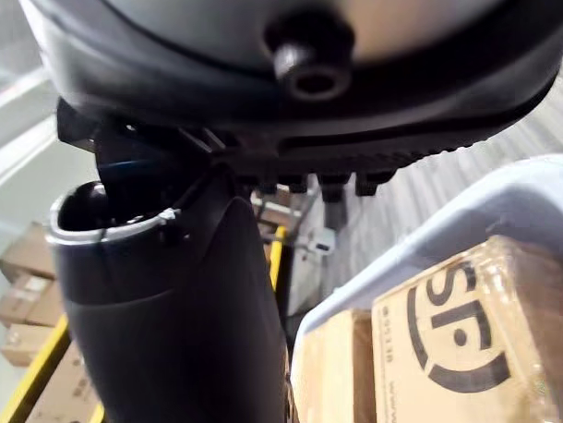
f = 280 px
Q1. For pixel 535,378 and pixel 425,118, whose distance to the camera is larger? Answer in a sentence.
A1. That would be pixel 535,378.

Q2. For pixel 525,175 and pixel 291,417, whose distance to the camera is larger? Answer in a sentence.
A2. That would be pixel 525,175.

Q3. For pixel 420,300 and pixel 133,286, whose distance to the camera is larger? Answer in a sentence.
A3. That would be pixel 420,300.

